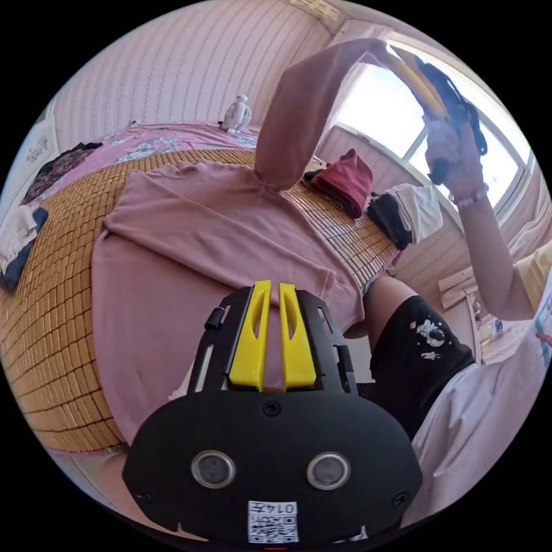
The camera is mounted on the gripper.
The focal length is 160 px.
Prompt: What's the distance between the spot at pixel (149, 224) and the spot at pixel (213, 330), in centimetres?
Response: 27.4 centimetres

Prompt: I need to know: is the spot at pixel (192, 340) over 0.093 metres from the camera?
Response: Yes

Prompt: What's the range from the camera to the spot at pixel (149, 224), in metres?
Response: 0.222 metres

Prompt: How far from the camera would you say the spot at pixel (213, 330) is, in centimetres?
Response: 7.8 centimetres

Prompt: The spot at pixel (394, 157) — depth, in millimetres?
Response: 922 millimetres

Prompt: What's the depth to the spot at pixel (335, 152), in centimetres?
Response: 123.0 centimetres

